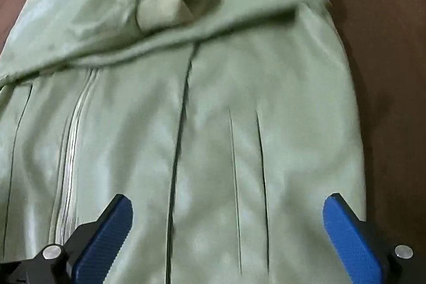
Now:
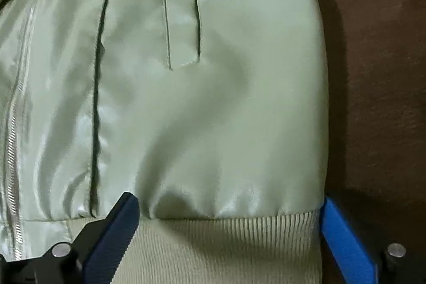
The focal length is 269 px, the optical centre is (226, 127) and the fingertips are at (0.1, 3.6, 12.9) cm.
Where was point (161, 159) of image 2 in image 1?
out of view
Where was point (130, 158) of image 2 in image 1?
out of view
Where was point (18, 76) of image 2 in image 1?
[61, 196]
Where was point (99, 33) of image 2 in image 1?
[170, 211]
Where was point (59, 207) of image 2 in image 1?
out of view
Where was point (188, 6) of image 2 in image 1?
[259, 215]
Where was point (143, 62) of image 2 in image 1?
[217, 259]
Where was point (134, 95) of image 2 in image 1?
out of view
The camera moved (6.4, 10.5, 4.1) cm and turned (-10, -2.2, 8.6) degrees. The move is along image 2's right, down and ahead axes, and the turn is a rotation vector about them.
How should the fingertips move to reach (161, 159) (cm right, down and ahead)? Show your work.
Same point in image 1: out of view, so can't triangulate
Depth by eye ~ 13.6 cm
Right of the camera = (x - centre x) * depth / focal length = (161 - 226) * 13.6 / 269 = -3.3 cm
Down from the camera = (y - centre y) * depth / focal length = (159 - 127) * 13.6 / 269 = 1.6 cm
Offset = (right, down, depth) - fingertips = (-3.3, 1.6, 13.6) - (0.1, 3.6, 12.9) = (-3.4, -2.0, 0.7) cm
Between the fingers? maybe
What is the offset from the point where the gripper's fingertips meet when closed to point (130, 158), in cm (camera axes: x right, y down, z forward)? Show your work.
Same point in image 1: out of view, so can't triangulate
Depth by eye ~ 14.2 cm
Right of the camera ~ -5.3 cm
Down from the camera ~ 1.7 cm
Offset = (right, down, depth) - fingertips = (-5.3, 1.7, 14.2) - (0.1, 3.6, 12.9) = (-5.4, -1.9, 1.3) cm
Between the fingers? no
